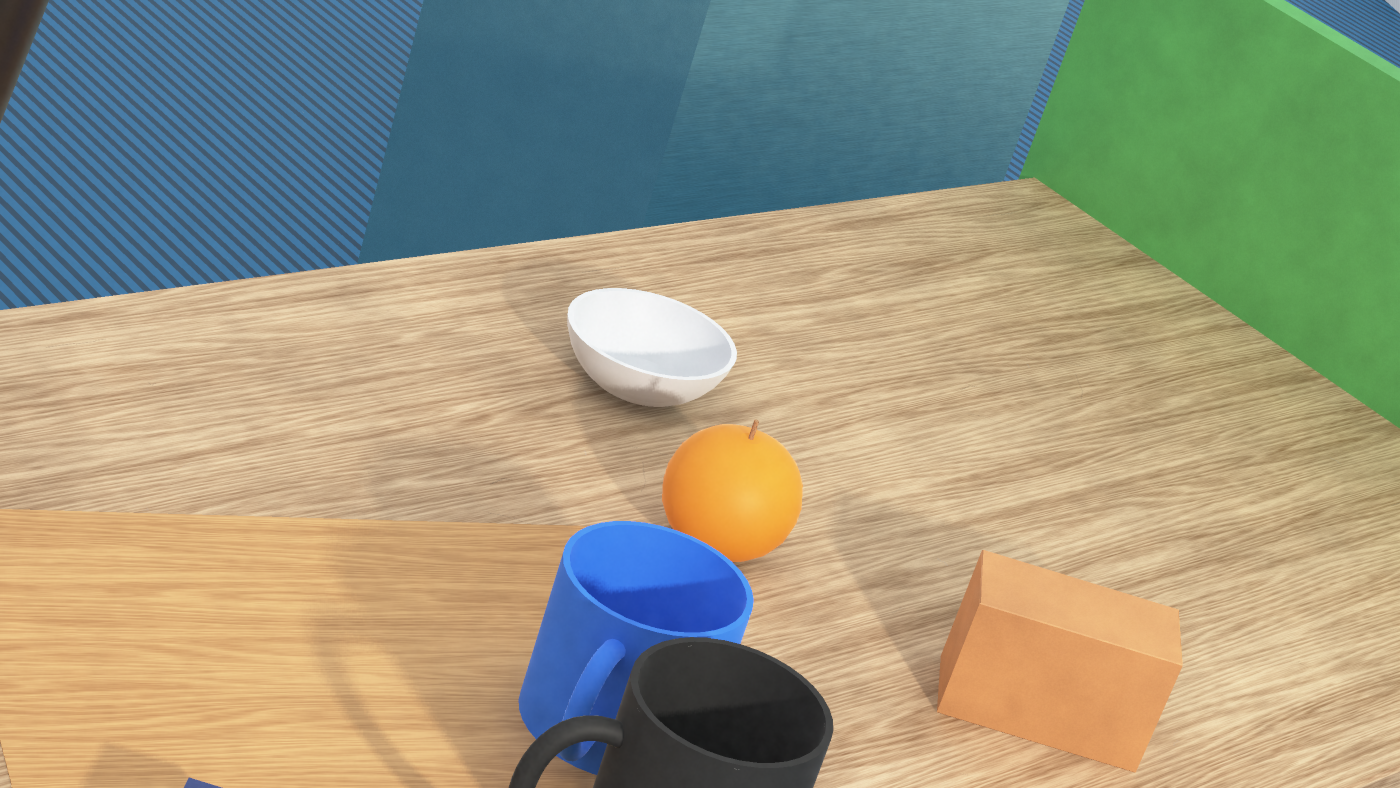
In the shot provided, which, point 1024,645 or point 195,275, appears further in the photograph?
point 195,275

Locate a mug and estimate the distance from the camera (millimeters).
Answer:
(609, 643), 1180 millimeters

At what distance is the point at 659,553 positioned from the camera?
4.126 ft

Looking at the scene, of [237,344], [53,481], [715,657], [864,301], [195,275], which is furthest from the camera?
[195,275]

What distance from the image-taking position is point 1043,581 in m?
1.336

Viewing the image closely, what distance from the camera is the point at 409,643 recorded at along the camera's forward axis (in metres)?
1.261

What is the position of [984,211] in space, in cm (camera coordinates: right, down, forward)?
(18.6, -11.9, 186.3)

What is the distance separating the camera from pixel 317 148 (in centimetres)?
385.8

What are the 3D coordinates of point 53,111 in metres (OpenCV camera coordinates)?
(-0.847, -0.370, 3.733)

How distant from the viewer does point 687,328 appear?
1.548m

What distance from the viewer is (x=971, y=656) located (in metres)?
1.317

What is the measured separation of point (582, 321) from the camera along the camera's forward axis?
152.6 centimetres

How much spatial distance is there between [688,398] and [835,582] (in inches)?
5.69

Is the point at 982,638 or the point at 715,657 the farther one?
the point at 982,638

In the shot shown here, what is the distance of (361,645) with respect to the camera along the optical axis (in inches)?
49.21

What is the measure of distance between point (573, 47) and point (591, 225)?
0.163 m

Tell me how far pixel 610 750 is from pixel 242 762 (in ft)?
0.526

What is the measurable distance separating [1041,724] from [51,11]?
2956mm

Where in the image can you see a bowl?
(648, 346)
